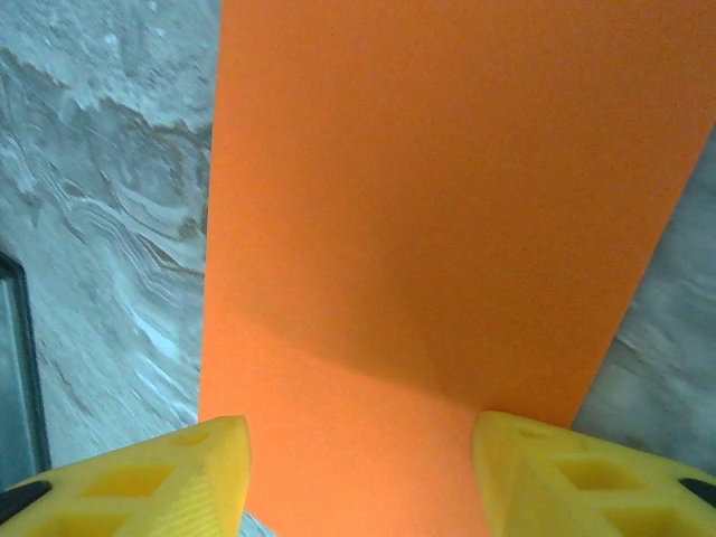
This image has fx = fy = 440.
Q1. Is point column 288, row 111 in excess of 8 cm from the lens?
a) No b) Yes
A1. b)

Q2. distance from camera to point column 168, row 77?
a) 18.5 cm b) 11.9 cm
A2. b)

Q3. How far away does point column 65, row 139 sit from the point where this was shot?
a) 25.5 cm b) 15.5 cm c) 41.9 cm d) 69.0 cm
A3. b)

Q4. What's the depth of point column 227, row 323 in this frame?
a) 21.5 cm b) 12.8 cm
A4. b)

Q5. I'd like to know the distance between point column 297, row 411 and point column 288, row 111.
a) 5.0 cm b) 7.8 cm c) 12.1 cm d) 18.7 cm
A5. b)

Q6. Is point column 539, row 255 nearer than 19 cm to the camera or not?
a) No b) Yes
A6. b)

